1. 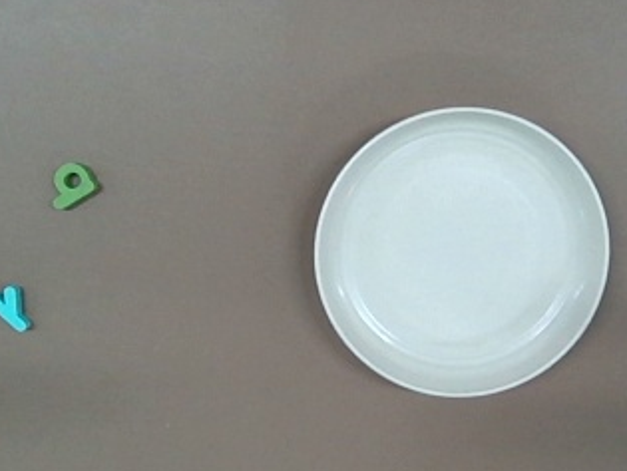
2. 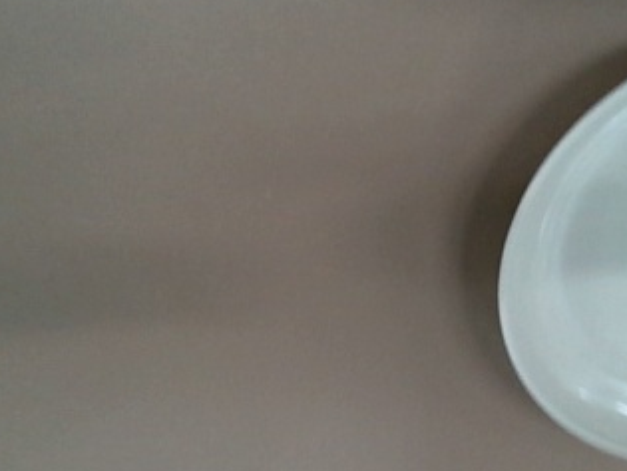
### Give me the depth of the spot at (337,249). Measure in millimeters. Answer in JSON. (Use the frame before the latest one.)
{"estimate_mm": 528}

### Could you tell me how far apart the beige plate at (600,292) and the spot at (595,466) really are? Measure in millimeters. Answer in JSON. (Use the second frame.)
{"estimate_mm": 106}

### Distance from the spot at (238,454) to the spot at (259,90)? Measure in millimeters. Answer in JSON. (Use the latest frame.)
{"estimate_mm": 185}

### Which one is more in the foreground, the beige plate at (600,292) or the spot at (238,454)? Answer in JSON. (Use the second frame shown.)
{"estimate": "beige plate at (600,292)"}

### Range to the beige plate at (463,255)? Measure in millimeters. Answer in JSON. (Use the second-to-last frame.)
{"estimate_mm": 531}

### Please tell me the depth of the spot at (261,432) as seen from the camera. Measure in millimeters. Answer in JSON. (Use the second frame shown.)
{"estimate_mm": 376}

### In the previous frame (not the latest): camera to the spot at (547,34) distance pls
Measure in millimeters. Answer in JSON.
{"estimate_mm": 508}

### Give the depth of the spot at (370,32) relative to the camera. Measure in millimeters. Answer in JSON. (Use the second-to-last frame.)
{"estimate_mm": 519}

